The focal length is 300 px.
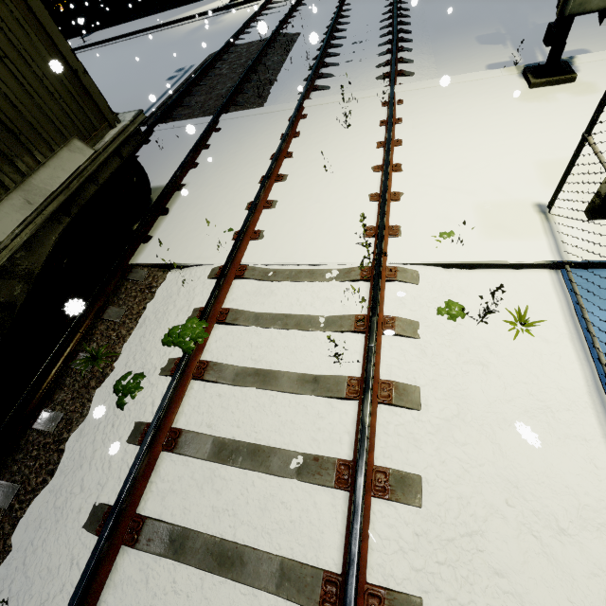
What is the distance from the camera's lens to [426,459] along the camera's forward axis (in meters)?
2.63

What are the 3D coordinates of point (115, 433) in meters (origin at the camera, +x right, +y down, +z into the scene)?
(-2.11, 1.46, 3.40)

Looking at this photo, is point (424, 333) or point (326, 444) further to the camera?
point (424, 333)

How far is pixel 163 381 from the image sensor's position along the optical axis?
143 inches

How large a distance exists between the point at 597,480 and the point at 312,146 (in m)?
6.23

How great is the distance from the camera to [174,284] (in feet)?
15.5

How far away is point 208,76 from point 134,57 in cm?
947

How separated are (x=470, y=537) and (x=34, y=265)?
539cm

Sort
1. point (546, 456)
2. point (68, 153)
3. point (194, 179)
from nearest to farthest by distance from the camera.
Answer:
point (546, 456) → point (68, 153) → point (194, 179)

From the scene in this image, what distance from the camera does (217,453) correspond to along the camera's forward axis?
3010 millimetres

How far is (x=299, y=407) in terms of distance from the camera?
3.11m

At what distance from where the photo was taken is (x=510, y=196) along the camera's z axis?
412cm

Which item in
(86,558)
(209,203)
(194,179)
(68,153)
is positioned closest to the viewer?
(86,558)

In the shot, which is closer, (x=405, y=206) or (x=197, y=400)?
(x=197, y=400)

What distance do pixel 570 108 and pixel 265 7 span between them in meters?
16.9

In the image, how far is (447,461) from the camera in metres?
2.61

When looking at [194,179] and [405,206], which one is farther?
[194,179]

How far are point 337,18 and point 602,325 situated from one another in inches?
536

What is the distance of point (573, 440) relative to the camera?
8.38ft

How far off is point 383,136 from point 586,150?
119 inches

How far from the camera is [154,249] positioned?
17.0 ft

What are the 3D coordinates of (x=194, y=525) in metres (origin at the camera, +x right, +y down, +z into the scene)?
(-0.97, 1.99, 2.70)

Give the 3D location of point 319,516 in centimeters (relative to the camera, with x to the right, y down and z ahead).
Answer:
(14, 178, 252)
